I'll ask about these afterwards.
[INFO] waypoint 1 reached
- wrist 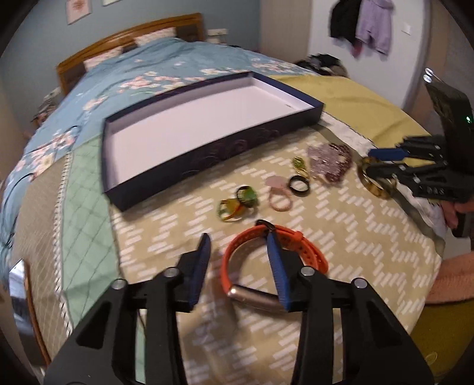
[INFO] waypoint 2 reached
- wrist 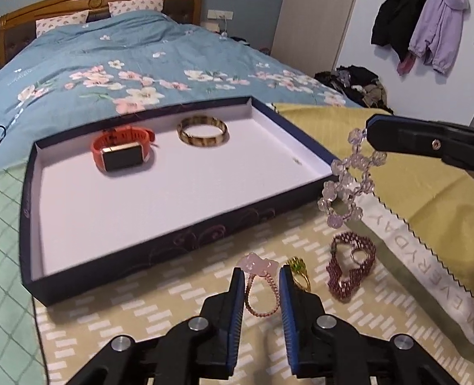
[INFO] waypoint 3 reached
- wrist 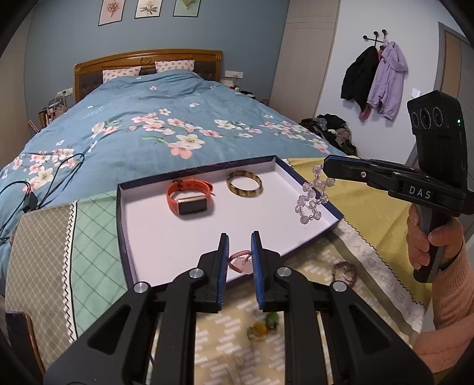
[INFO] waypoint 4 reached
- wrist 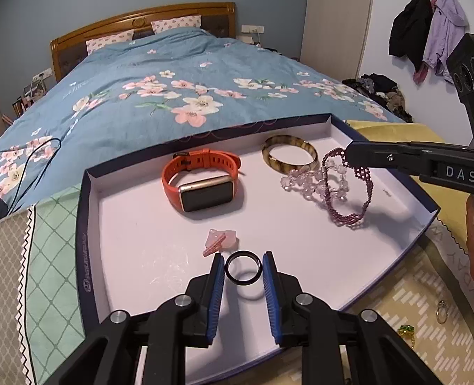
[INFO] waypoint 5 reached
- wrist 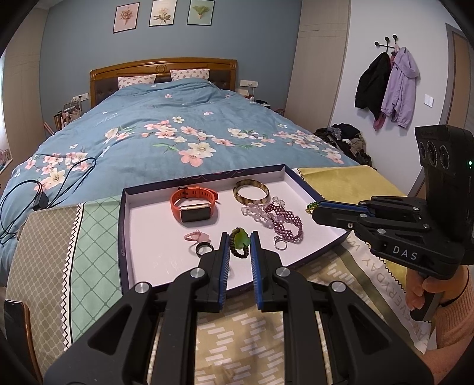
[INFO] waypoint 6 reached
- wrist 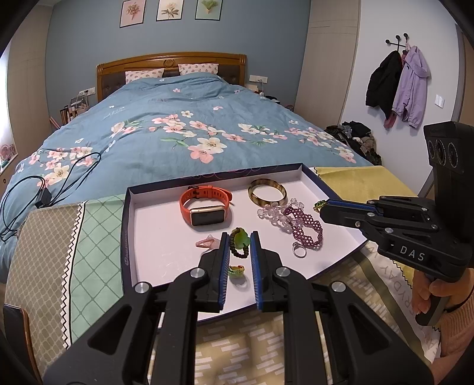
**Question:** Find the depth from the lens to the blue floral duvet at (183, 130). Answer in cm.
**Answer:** approx. 57.9 cm

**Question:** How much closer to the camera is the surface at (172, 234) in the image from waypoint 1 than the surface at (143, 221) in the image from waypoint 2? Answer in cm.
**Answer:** 5.3 cm

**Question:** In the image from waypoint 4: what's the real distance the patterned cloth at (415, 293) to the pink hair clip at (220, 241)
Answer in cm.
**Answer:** approx. 16.8 cm

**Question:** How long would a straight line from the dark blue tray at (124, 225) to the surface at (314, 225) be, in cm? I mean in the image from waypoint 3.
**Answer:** approx. 27.3 cm

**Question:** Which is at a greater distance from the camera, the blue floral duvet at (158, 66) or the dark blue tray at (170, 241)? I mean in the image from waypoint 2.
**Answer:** the blue floral duvet

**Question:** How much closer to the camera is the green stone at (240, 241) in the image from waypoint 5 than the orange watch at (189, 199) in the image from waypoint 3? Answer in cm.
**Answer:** 10.9 cm

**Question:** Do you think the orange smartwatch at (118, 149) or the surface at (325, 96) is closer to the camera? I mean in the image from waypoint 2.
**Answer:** the orange smartwatch at (118, 149)

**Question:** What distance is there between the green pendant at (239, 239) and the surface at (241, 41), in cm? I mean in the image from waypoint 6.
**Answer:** approx. 239.5 cm

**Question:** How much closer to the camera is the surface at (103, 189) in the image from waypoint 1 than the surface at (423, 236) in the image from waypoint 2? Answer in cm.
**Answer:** 8.9 cm

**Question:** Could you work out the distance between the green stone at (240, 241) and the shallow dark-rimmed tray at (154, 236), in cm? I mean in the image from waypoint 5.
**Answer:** approx. 14.3 cm

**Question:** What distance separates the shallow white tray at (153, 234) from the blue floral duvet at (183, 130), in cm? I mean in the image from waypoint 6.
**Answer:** approx. 46.6 cm

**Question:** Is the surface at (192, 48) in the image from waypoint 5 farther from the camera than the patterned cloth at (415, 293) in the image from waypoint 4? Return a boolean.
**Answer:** true

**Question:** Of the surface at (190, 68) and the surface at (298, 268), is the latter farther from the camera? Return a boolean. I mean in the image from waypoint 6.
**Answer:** false

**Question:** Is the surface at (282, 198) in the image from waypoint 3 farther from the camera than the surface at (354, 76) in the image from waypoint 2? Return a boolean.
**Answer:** false

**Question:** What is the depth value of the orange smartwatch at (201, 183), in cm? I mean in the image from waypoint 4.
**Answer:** approx. 15.7 cm

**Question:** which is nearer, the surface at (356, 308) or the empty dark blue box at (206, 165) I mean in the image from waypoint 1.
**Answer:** the surface at (356, 308)

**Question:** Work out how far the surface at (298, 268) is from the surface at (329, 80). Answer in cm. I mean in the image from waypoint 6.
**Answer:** approx. 227.9 cm

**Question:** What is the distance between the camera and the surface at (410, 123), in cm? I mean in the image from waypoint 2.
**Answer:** approx. 11.0 cm

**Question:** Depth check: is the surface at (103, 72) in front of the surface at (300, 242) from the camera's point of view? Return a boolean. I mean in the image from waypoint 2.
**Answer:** false

